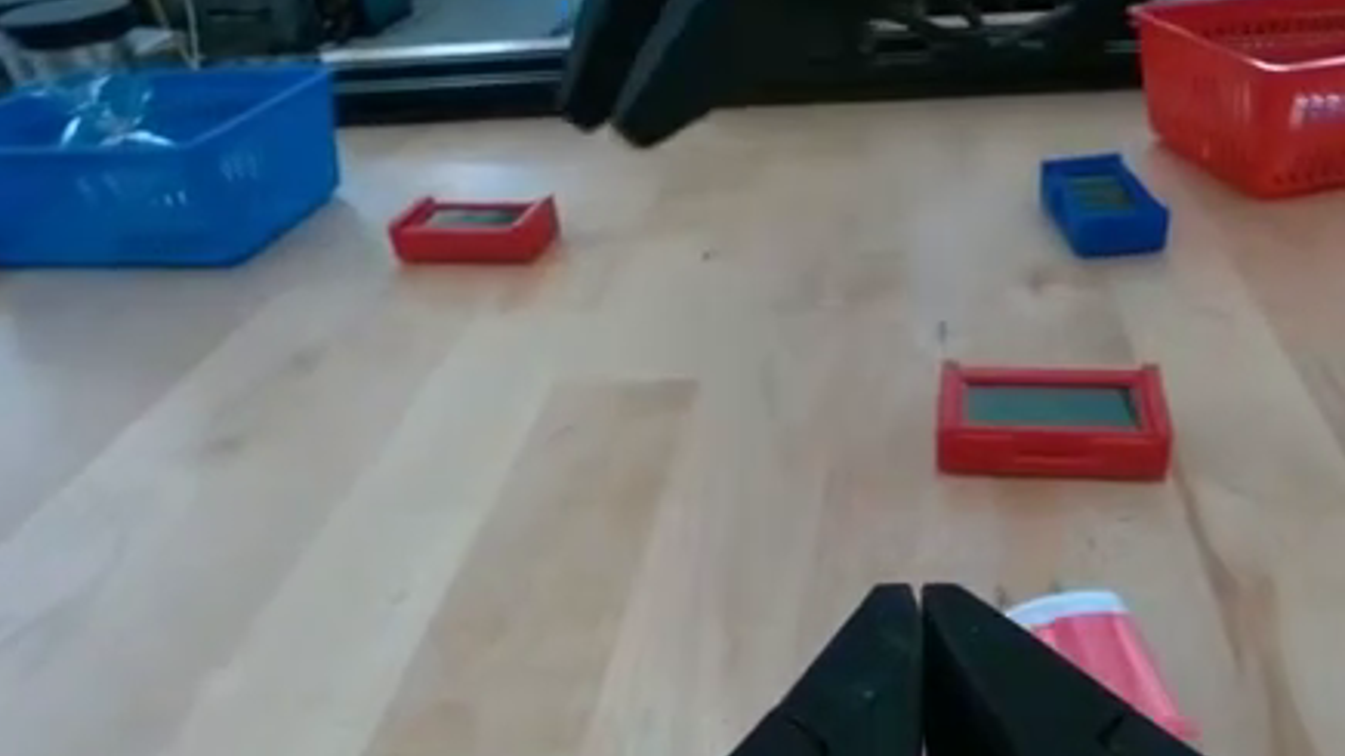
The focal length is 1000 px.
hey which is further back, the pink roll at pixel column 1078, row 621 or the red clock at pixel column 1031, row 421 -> red clock
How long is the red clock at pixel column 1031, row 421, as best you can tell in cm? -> 6.0
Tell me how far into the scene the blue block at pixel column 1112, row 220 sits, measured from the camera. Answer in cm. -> 36.8
